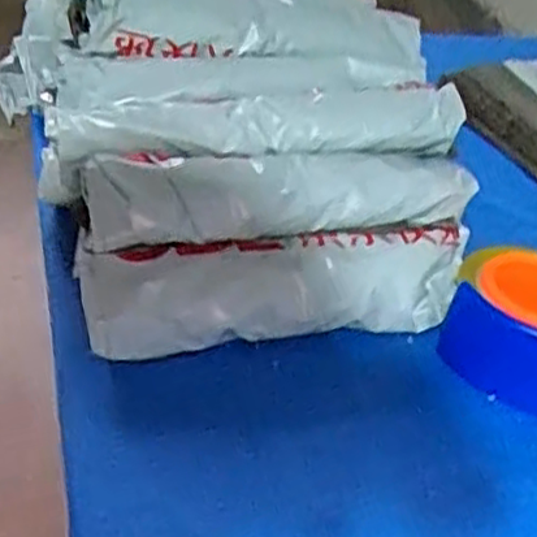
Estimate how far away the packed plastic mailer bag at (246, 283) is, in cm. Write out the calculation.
Endpoints: (81, 296), (454, 288)
Real size ~ 24.2 cm
Size in pixels = sqrt((454 - 81)**2 + (296 - 288)**2) = 373 px
Focal length ~ 840 px
Depth = focal length * real size / size in pixels = 840 * 24.2 / 373 = 54.5 cm
